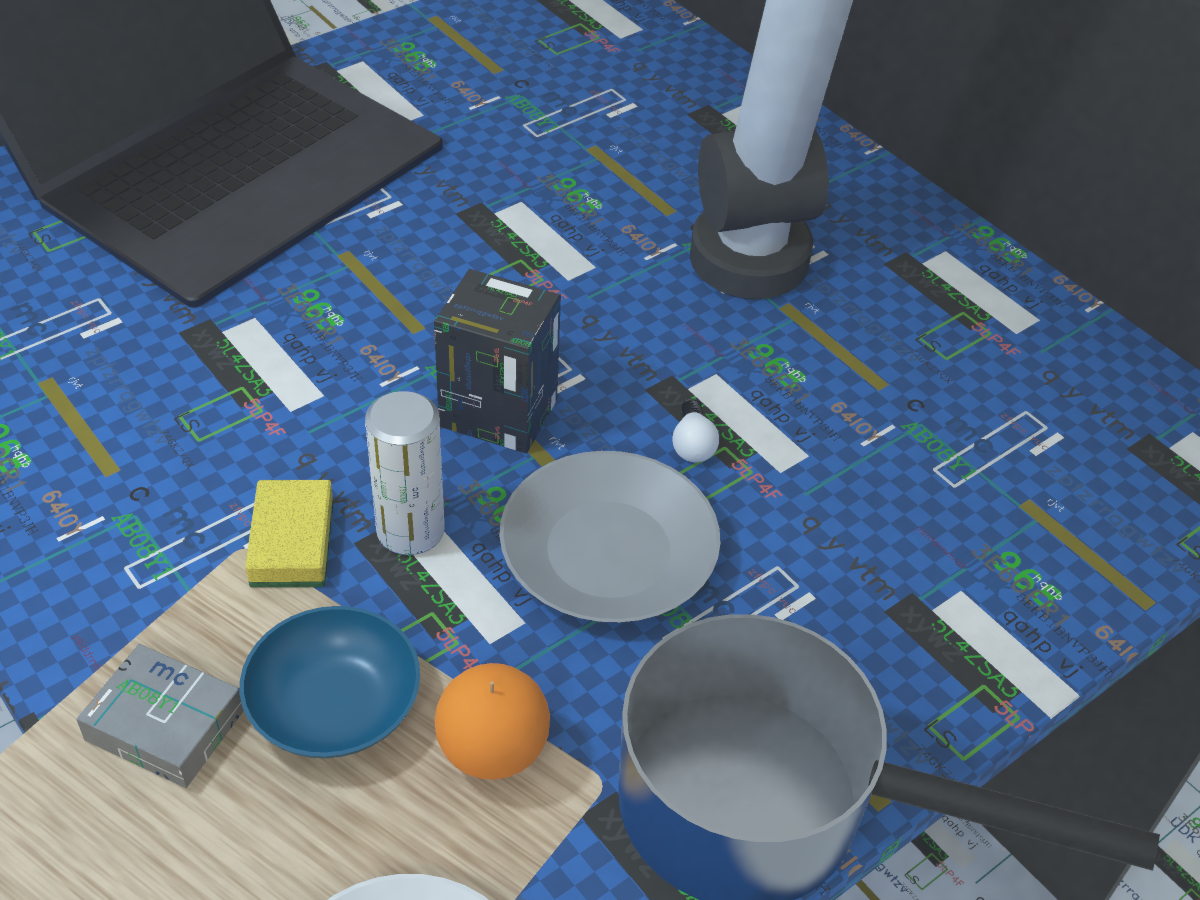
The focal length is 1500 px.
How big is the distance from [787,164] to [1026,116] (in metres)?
0.256

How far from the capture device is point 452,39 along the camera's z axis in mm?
1648

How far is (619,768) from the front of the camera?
39.88 inches

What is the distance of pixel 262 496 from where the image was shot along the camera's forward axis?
1.161 meters

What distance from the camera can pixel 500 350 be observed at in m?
1.162

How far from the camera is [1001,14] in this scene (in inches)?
53.13

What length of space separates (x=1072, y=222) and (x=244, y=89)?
2.740ft

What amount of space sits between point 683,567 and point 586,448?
15.1 cm

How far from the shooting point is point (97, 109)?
1446 mm

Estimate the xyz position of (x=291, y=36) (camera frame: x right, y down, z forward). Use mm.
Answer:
(-642, -861, 3125)

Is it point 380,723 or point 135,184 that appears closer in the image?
point 380,723

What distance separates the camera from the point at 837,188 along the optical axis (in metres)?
1.500

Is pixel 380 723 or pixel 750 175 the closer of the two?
pixel 380 723

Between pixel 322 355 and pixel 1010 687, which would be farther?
pixel 322 355

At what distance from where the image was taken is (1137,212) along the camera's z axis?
1323mm

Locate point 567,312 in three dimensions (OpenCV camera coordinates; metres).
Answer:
(-0.029, -0.124, 1.358)

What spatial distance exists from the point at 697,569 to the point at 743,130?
0.389 m
